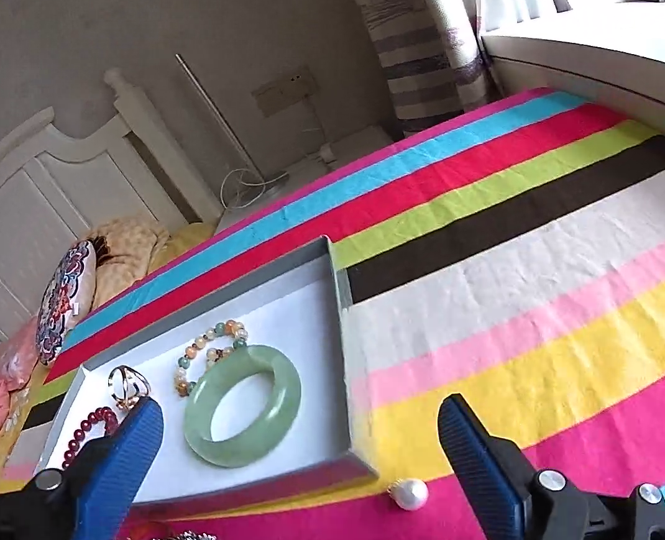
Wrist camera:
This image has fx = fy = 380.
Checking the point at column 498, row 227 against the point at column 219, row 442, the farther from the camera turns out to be the point at column 498, row 227.
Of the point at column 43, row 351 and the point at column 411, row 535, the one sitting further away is the point at column 43, row 351.
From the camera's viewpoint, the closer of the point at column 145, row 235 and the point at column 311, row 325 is the point at column 311, row 325.
